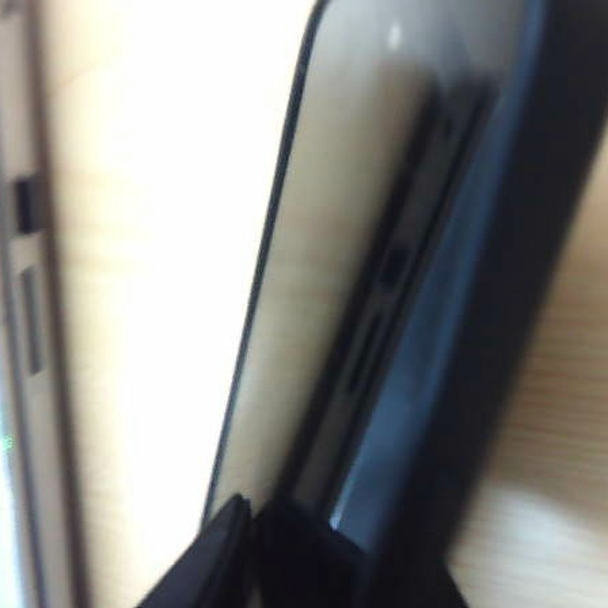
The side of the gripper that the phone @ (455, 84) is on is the right.
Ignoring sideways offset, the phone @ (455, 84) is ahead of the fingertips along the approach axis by 2.0 inches.
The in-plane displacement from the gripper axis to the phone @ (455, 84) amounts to 0.8 inches to the right and 2.1 inches up.
